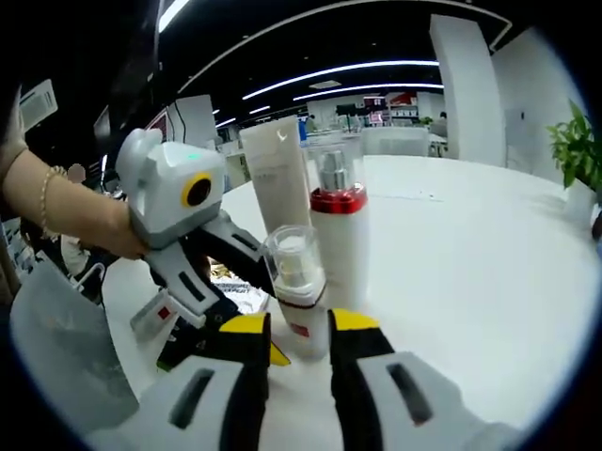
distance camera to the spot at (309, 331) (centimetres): 12
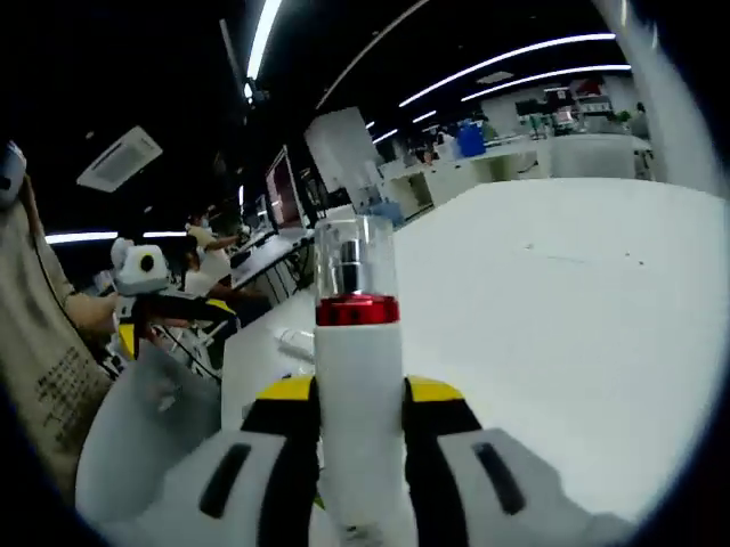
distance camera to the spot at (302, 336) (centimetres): 38
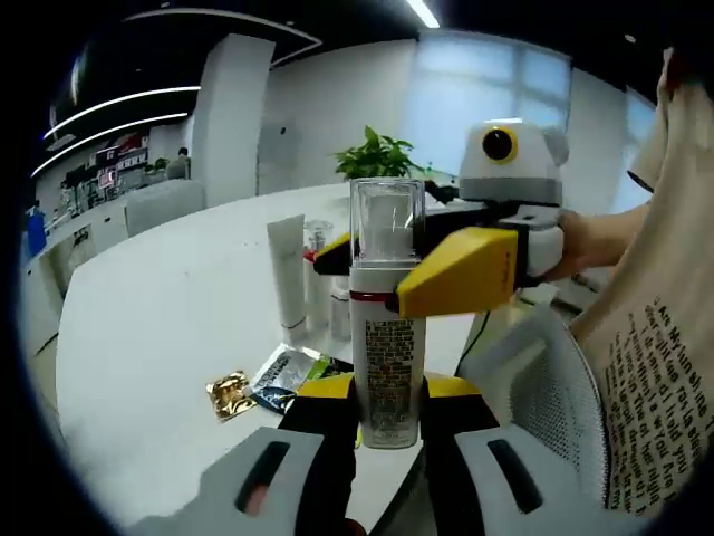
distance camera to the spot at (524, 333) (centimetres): 26
